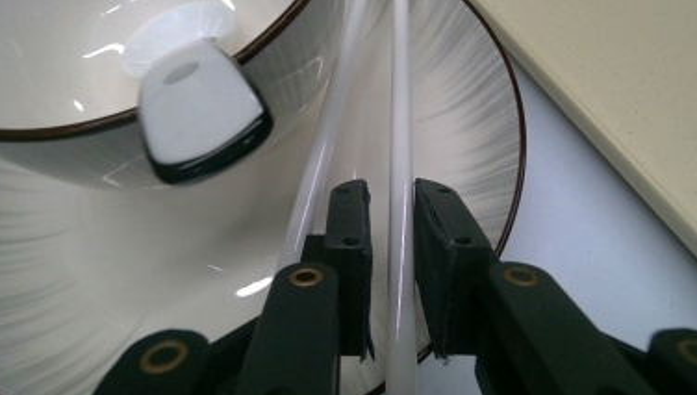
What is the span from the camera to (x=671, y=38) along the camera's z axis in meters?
0.15

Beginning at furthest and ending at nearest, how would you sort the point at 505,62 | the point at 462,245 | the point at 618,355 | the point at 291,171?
the point at 291,171 > the point at 505,62 > the point at 462,245 > the point at 618,355

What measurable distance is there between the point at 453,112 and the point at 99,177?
0.348ft

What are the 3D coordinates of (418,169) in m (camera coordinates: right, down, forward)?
(0.023, -0.009, 0.136)

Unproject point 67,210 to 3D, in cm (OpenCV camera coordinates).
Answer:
(-9.9, 0.5, 14.1)

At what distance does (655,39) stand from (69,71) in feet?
0.69

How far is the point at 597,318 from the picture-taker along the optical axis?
0.389 feet

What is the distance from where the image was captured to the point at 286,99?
9.5 cm

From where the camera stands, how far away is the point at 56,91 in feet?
0.40

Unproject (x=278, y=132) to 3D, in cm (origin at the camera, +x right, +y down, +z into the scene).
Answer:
(-1.9, -1.7, 10.7)

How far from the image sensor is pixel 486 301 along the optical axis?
0.07 m

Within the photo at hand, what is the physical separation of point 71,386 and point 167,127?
93 mm

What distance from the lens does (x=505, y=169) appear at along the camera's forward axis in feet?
0.37

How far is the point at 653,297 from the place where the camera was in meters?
0.12

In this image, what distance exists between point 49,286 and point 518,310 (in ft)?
0.45

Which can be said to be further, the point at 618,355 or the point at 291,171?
the point at 291,171

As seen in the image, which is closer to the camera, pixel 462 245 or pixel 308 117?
pixel 462 245

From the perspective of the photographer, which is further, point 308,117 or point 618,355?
point 308,117

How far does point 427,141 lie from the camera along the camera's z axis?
139mm

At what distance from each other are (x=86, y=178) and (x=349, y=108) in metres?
0.09

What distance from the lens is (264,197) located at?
0.14 m

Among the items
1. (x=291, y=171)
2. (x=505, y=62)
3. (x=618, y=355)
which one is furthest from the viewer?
(x=291, y=171)

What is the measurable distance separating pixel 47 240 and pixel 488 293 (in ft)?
0.47
